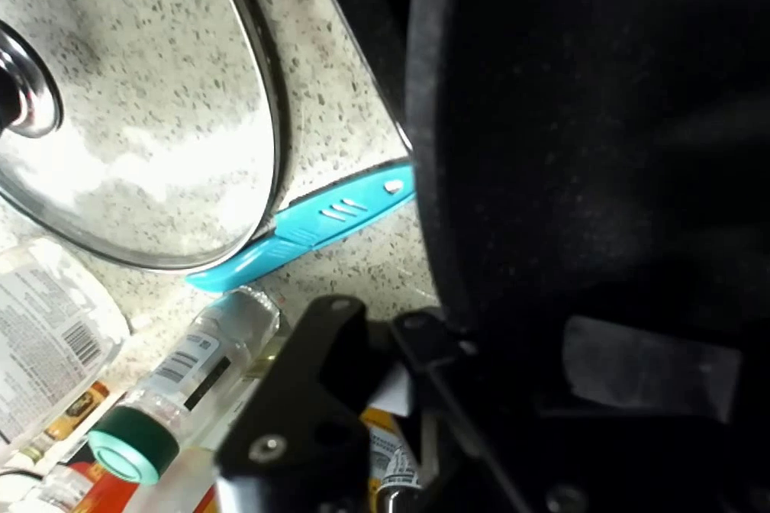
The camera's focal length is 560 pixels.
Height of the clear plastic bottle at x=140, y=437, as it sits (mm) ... 115
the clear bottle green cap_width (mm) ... 38
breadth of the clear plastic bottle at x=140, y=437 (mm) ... 40
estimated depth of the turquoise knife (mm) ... 285
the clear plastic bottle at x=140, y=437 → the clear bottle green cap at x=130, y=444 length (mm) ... 5
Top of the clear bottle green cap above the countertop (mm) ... 115
